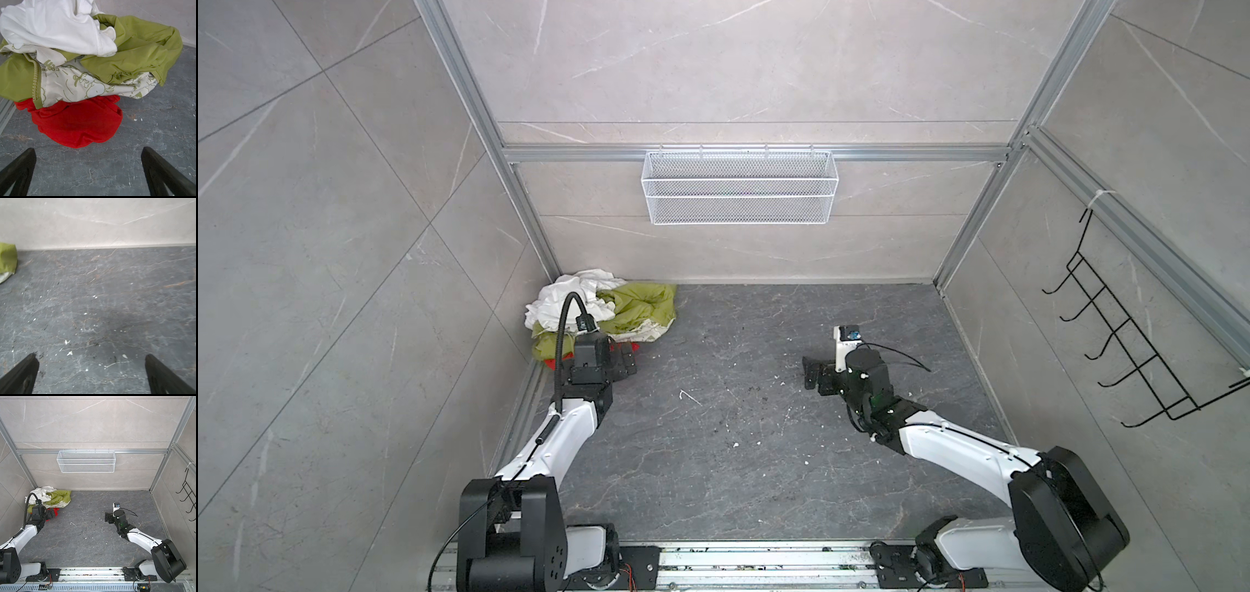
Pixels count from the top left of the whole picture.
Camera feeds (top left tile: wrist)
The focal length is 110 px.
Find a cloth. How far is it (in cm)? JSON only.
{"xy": [78, 123], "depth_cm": 17.5}
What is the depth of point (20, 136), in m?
0.228
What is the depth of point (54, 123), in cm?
17.7
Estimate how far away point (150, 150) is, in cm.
8.8
